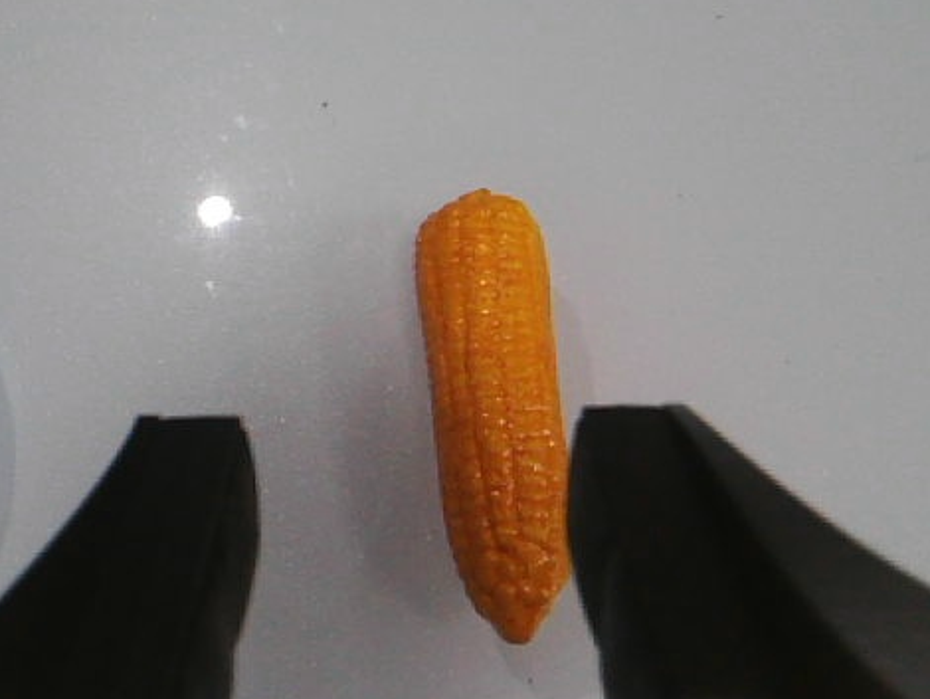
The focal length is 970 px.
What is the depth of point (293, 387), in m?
0.338
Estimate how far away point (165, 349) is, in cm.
35.0
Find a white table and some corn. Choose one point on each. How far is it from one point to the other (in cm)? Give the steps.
White table: pixel (357, 4), depth ≈ 41.5 cm
Corn: pixel (495, 410), depth ≈ 28.0 cm
Offset across the image ≈ 15.3 cm
Depth offset = 41.5 - 28.0 = 13.5 cm
Straight-line distance = √(offset across the image² + depth offset²) = √(15.3² + 13.5²) = 20.4 cm
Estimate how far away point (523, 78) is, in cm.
39.0
